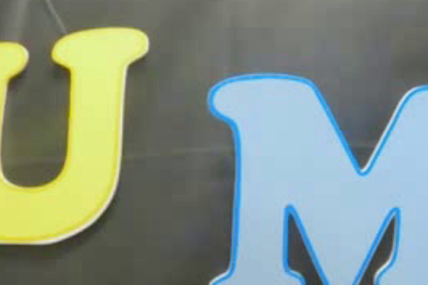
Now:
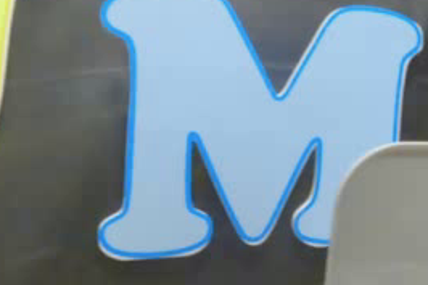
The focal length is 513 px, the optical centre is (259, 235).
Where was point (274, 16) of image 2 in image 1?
[356, 97]
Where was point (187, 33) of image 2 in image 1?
[283, 117]
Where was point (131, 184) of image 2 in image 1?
[236, 249]
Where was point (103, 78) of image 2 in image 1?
[210, 155]
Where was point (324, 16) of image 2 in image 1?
[400, 96]
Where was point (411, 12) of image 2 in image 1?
out of view
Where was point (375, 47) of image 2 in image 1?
out of view
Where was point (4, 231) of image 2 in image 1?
out of view
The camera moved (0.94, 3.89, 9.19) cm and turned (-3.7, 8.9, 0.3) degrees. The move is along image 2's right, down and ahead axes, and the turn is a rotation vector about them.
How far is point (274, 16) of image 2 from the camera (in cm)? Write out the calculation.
Same point in image 1: (356, 97)
Lens distortion: too large to triangulate
Depth by eye: about 53.8 cm
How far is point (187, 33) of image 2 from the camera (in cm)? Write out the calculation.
Same point in image 1: (283, 117)
Lens distortion: too large to triangulate
Depth by eye: about 52.1 cm
